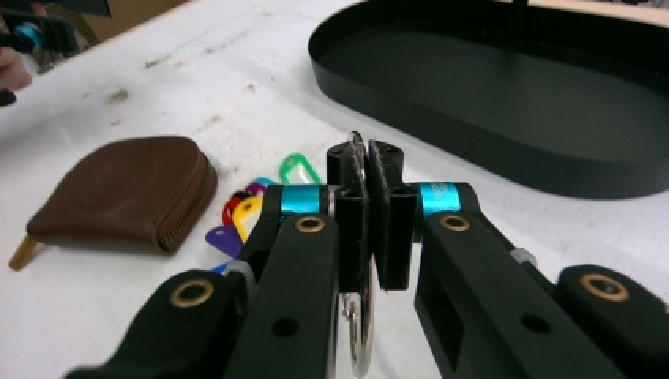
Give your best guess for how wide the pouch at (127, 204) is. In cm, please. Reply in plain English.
The real-world width of the pouch at (127, 204) is close to 10.7 cm.
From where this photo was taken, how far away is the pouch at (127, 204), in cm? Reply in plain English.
In this image, the depth of the pouch at (127, 204) is roughly 20.8 cm.
